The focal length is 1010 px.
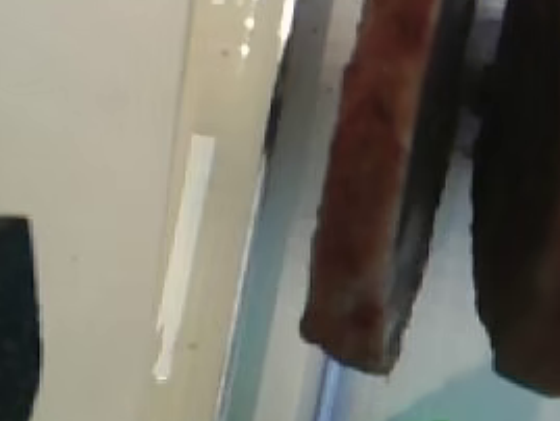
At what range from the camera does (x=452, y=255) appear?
9.82 inches

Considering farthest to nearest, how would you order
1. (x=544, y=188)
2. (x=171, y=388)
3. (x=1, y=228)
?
1. (x=171, y=388)
2. (x=544, y=188)
3. (x=1, y=228)

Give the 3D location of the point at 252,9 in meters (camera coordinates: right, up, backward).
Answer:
(-0.006, 0.047, -0.233)

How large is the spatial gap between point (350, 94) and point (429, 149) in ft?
0.077

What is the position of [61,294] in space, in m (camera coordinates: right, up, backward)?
(-0.053, -0.020, -0.254)

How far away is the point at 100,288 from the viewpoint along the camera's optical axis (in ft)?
0.831

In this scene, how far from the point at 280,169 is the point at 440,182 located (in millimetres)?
59

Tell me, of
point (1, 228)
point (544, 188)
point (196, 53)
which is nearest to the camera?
point (1, 228)

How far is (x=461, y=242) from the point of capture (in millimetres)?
249

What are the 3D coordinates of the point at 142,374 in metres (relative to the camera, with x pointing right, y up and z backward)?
(-0.033, -0.039, -0.259)

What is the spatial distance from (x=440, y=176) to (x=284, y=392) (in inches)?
3.53

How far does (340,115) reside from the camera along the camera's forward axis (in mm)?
154

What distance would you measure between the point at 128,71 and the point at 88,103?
0.012 m

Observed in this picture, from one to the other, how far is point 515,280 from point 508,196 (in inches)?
0.77

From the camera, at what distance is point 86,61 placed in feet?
0.783

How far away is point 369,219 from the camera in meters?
0.153

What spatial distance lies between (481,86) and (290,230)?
2.30 inches

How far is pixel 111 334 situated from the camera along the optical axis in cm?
25.6

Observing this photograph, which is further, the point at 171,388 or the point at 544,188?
the point at 171,388

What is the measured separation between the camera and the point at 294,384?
10.24 inches

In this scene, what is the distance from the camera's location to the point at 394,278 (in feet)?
0.527

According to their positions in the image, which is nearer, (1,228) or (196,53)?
(1,228)
